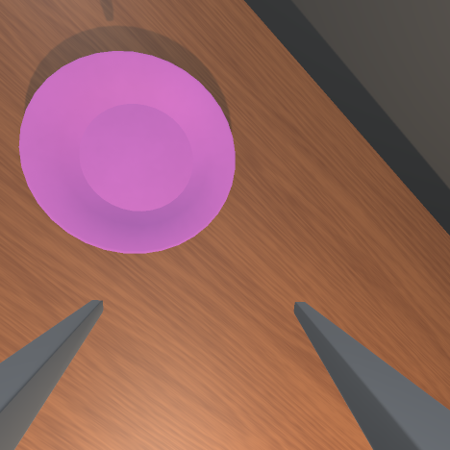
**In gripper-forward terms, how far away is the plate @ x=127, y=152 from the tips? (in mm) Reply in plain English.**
Depth-wise, along the approach, the plate @ x=127, y=152 lies in front of the fingers by 168 mm.

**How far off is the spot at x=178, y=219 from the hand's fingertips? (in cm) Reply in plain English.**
The spot at x=178, y=219 lies roughly 15.4 cm from the fingertips.

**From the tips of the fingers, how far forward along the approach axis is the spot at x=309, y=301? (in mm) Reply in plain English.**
Counting only the direction the gripper points, the spot at x=309, y=301 is ahead of the jaw tips by 172 mm.

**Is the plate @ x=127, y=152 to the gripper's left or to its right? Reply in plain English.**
Compared with the jaws, the plate @ x=127, y=152 is off to the left.

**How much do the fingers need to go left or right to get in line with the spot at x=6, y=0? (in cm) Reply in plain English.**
The left/right gap between the gripper fingers and the spot at x=6, y=0 measures 20.5 cm left.

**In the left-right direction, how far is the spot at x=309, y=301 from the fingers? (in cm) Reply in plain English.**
In the left-right direction, the spot at x=309, y=301 is displaced from the claw by 14.3 cm right.

